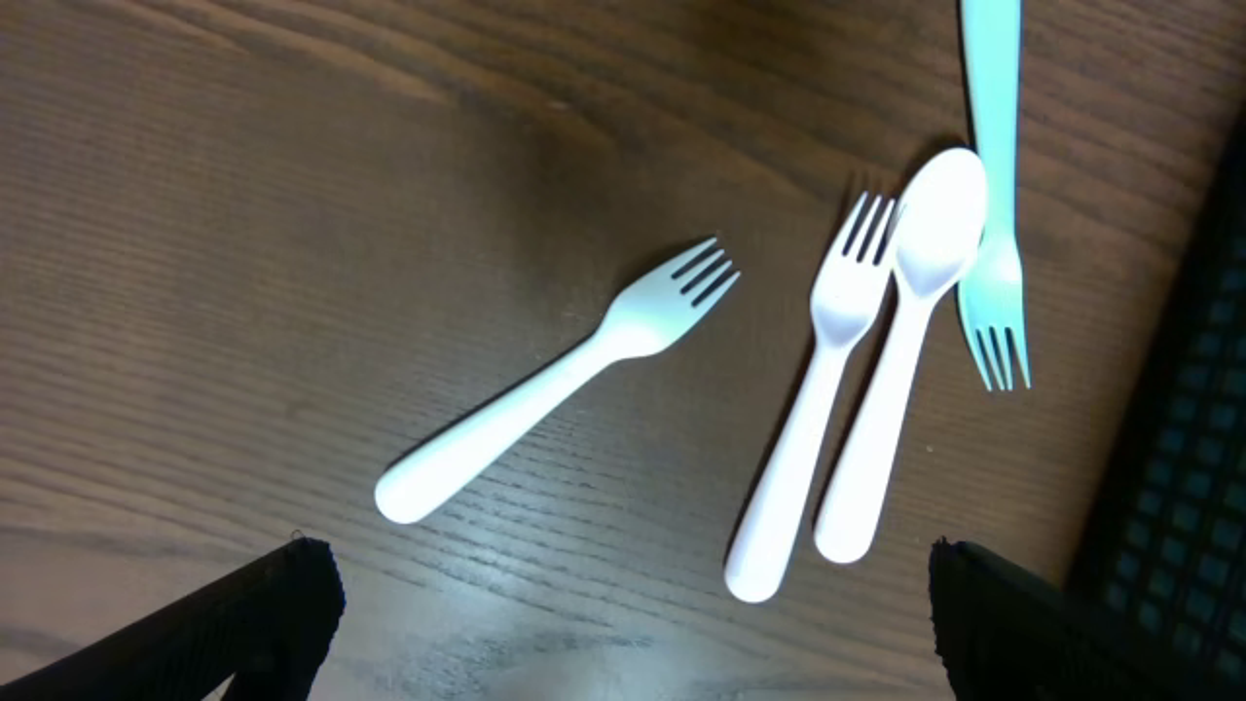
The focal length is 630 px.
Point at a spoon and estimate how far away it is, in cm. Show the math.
Position in the image: (941, 207)
Endpoints: (851, 562), (958, 149)
Size in pixels = √((958 − 851)² + (562 − 149)²) = 427 px
True size ≈ 16.0 cm
Depth = focal length × true size ÷ size in pixels = 630 × 16.0 ÷ 427 = 23.6 cm
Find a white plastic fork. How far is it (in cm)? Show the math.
Position in the image: (664, 302)
Endpoints: (383, 515), (724, 259)
Size in pixels = √((724 − 383)² + (515 − 259)²) = 426 px
True size ≈ 16.0 cm
Depth = focal length × true size ÷ size in pixels = 630 × 16.0 ÷ 426 = 23.7 cm
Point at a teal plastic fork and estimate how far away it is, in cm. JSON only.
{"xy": [988, 293], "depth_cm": 23.9}
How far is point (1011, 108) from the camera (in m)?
0.233
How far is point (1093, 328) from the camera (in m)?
0.247
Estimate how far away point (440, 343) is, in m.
0.234
